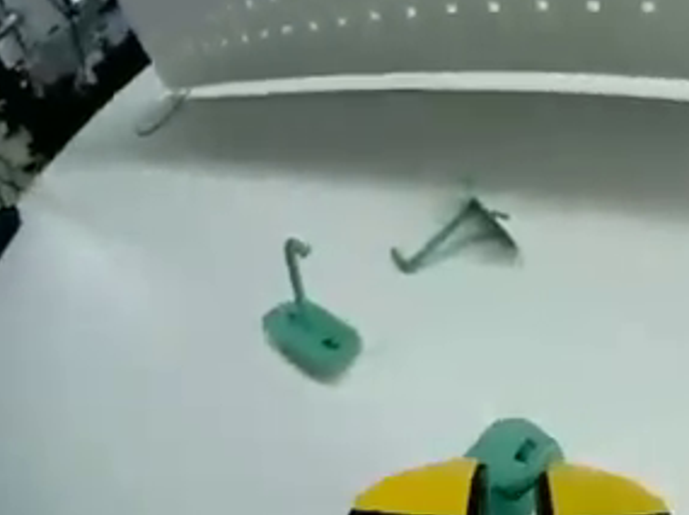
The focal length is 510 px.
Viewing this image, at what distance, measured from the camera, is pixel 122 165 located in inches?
17.43

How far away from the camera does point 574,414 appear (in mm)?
137

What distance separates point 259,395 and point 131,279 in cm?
14.8

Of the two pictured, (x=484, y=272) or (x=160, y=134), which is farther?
(x=160, y=134)

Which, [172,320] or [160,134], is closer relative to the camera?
[172,320]

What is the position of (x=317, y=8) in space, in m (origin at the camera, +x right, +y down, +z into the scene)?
(-0.025, -0.152, 0.295)

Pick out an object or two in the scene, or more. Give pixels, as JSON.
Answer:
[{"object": "dark wire hook", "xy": [453, 235]}]

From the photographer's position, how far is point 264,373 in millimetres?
204

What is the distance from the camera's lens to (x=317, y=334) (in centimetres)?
19.6

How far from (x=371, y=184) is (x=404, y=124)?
0.162 feet

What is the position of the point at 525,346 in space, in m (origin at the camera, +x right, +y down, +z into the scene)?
(0.058, 0.030, 0.159)

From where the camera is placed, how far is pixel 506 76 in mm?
255

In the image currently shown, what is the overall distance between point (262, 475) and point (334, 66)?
0.256 meters

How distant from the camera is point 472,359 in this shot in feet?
0.543

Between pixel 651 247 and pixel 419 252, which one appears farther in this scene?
pixel 419 252

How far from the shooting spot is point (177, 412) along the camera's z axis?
0.697ft

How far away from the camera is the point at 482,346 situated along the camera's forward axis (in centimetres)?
16.7

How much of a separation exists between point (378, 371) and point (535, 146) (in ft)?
0.411
